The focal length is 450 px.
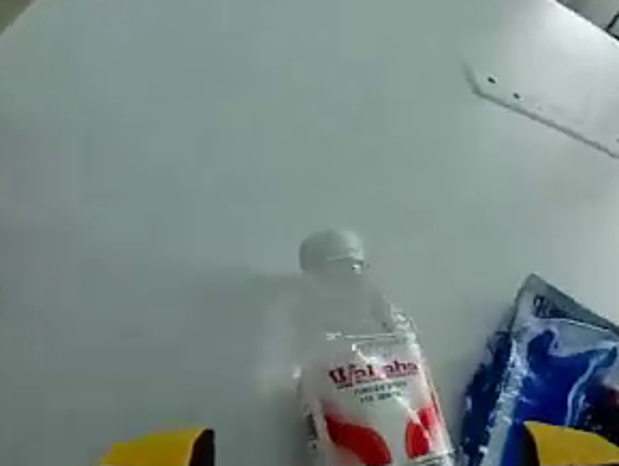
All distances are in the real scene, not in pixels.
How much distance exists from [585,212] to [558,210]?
0.045m

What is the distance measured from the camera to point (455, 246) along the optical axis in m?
0.293

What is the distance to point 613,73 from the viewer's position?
684mm

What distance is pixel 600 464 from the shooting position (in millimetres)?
67

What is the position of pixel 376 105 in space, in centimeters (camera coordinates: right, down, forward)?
(5.4, -10.5, 35.8)

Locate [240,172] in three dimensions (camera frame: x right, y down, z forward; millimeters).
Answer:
(-44, -38, 277)

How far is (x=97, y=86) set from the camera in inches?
11.16

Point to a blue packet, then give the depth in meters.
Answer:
[541,387], 0.214 meters

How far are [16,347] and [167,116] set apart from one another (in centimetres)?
17.6

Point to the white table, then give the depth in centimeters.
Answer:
(201, 90), 31.0 centimeters

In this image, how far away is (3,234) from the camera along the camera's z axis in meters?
0.206

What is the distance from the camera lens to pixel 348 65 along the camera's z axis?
0.382 meters

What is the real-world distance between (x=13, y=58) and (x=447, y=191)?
35.5 centimetres

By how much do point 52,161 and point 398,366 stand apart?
0.226 meters

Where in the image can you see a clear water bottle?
(370, 420)

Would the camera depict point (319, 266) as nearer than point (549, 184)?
Yes

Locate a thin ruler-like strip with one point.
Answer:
(551,114)

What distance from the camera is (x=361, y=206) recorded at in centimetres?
28.9

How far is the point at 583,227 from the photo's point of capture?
13.99 inches

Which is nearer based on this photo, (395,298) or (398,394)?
(398,394)

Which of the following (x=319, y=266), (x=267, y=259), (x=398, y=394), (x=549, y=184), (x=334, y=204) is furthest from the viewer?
(x=549, y=184)
